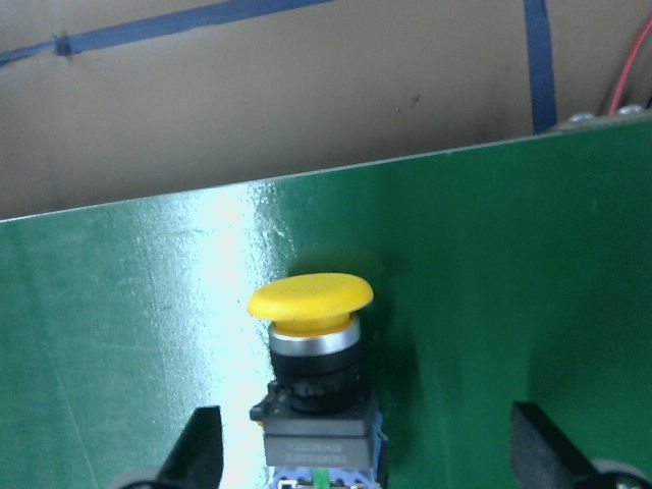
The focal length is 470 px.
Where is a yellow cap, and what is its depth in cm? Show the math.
Pixel: (313, 305)
Opposite edges: (249, 304), (367, 304)
Apparent span = 367 − 249 = 118 px
True span ≈ 3.9 cm
Depth = focal length × true span / apparent span = 470 × 3.9 / 118 = 15.5 cm
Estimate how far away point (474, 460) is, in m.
0.164
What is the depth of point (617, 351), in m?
0.152
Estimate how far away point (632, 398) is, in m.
0.153
